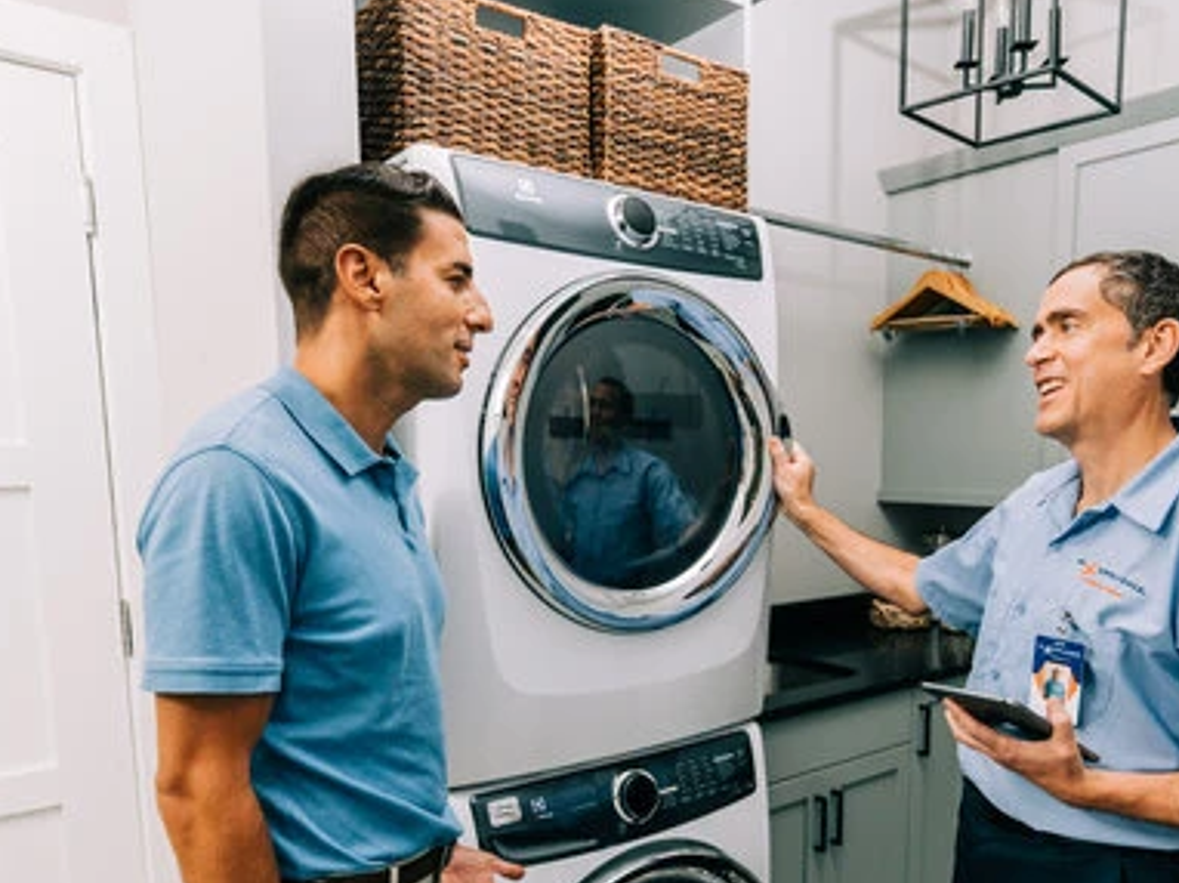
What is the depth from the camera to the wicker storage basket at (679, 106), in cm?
173.8
